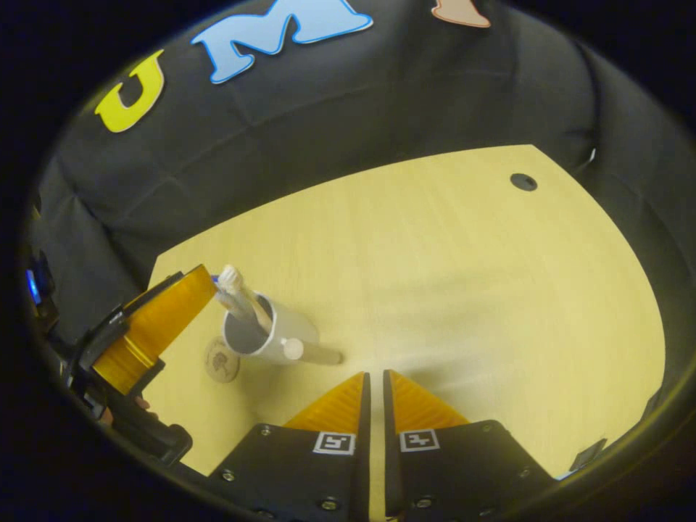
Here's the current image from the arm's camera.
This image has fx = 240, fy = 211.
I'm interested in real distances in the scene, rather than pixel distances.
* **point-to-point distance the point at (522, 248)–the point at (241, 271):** 44 centimetres
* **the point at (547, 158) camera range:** 35 centimetres
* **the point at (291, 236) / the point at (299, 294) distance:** 13 centimetres
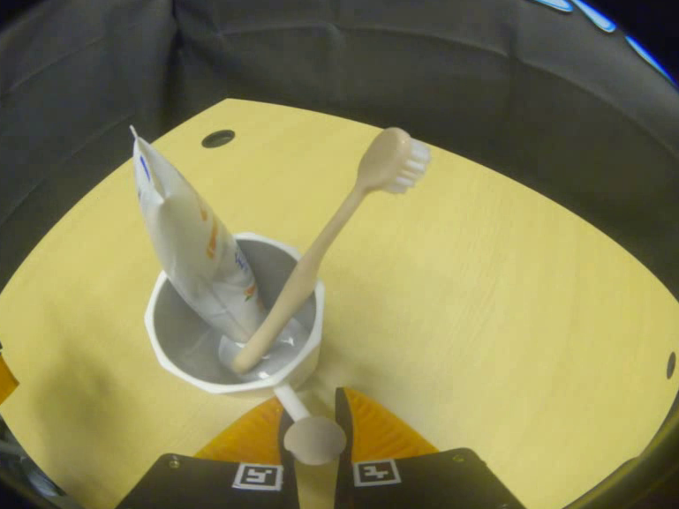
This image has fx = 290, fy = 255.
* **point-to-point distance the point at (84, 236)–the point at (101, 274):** 10 centimetres
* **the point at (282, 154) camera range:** 33 centimetres
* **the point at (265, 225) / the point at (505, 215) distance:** 24 centimetres
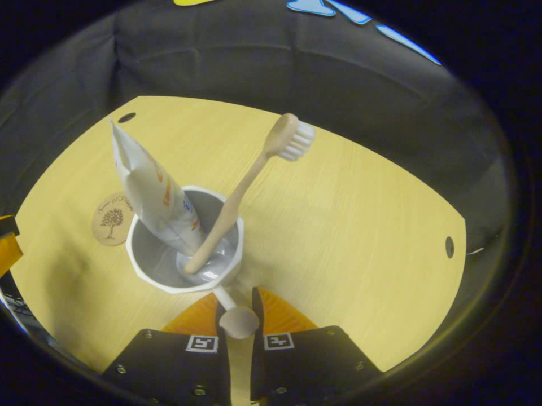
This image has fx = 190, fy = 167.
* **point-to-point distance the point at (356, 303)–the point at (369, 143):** 39 centimetres
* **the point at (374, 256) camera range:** 20 centimetres
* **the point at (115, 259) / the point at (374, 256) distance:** 32 centimetres
